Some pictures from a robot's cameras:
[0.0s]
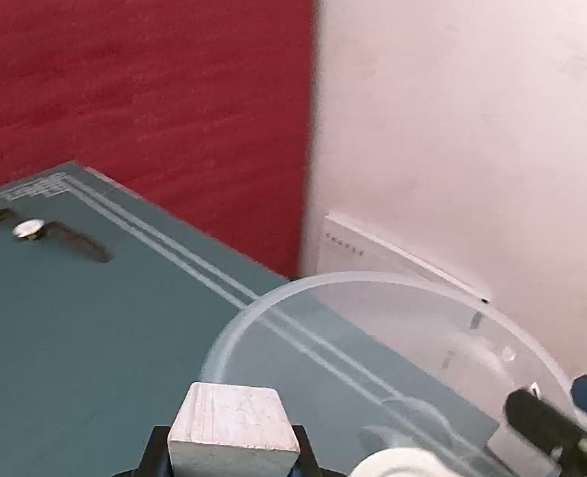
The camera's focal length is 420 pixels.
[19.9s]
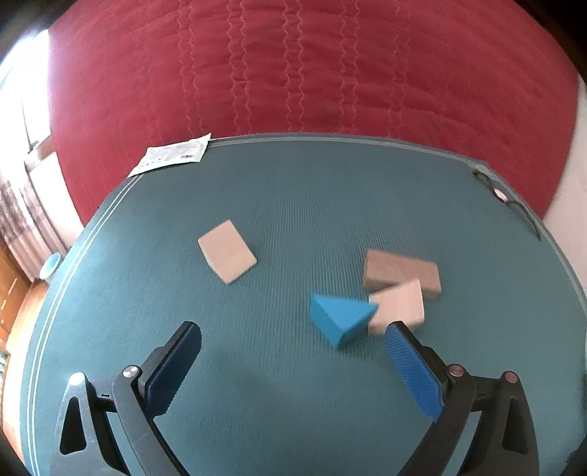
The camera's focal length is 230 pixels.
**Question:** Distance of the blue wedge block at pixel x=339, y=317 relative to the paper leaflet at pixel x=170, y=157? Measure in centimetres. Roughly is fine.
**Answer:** 37 cm

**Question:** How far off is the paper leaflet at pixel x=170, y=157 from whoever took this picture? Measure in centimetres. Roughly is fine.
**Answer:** 32 cm

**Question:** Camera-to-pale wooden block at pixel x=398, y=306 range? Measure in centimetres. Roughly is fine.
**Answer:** 13 cm

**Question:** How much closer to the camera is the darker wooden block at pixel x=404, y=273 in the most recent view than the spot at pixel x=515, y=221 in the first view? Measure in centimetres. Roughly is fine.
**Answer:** 51 cm

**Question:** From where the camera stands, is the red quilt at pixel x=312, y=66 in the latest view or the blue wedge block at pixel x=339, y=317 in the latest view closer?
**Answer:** the blue wedge block

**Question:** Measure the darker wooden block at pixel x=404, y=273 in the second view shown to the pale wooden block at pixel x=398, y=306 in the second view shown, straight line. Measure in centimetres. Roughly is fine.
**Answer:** 3 cm

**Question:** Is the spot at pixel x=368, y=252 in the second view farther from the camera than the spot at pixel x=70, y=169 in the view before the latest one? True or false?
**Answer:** false

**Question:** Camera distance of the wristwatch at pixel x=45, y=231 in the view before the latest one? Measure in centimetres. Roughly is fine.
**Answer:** 35 cm

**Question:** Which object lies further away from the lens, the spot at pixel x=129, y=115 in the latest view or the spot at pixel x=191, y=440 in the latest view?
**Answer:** the spot at pixel x=129, y=115 in the latest view

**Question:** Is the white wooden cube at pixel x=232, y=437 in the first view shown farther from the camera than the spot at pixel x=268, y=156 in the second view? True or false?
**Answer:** false

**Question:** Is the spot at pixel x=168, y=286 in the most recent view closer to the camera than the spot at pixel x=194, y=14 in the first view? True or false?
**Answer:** true

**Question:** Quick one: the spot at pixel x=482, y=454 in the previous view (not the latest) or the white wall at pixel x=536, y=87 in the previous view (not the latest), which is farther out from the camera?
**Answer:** the white wall at pixel x=536, y=87 in the previous view (not the latest)

